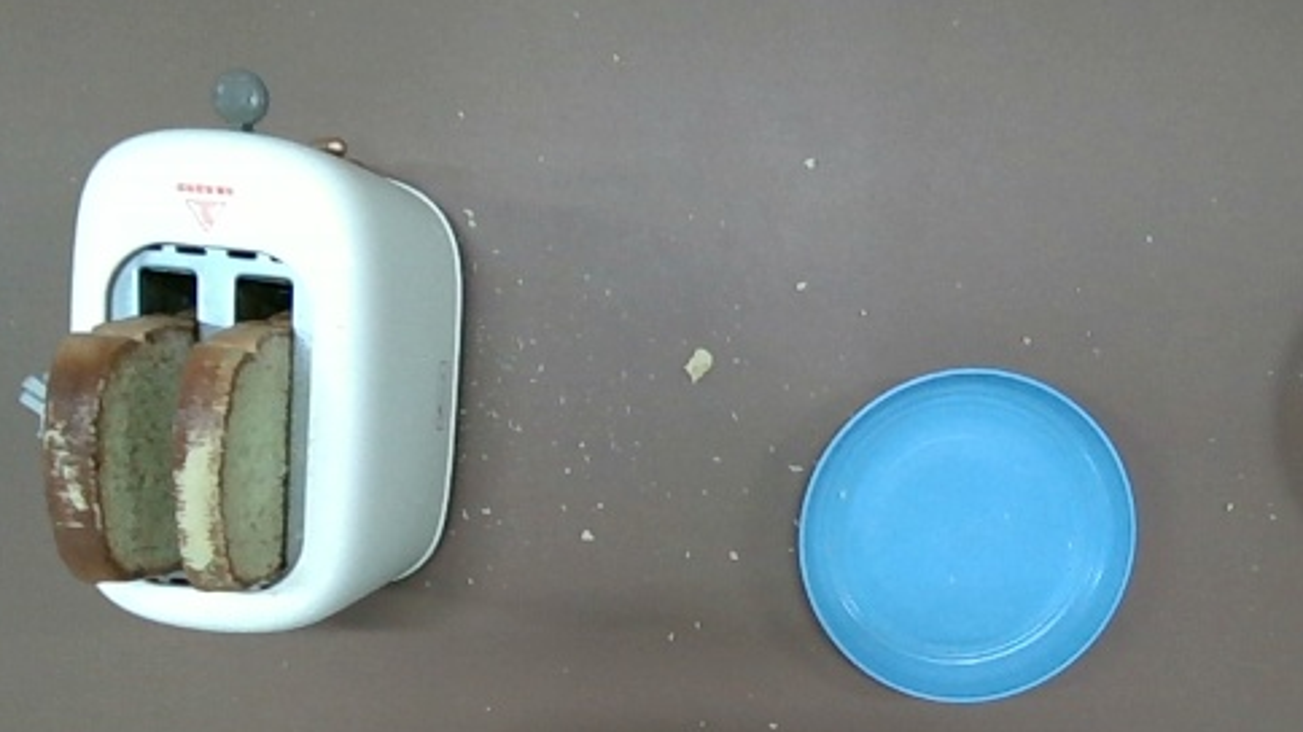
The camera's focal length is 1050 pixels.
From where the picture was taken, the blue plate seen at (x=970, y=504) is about 24.7 inches away.
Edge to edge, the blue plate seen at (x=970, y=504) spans 7.8 inches.
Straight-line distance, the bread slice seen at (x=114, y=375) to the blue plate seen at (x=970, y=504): 17.4 inches.
